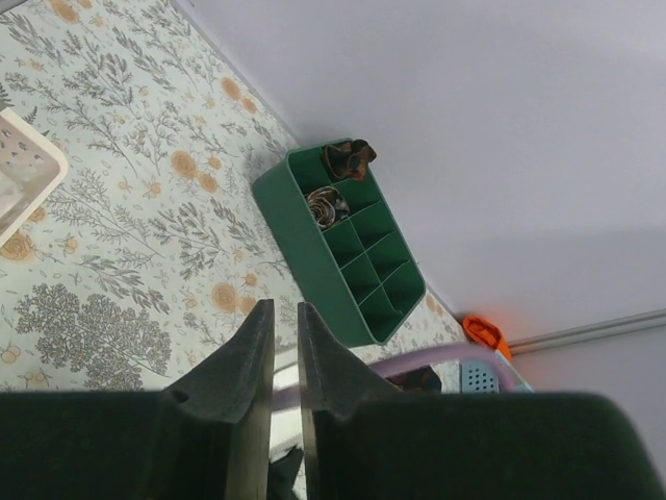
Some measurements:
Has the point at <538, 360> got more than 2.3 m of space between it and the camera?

no

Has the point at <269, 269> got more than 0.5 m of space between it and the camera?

yes

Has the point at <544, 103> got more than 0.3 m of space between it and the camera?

yes

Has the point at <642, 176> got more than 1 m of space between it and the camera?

no

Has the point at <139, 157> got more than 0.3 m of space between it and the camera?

yes

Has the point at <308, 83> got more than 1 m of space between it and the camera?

no

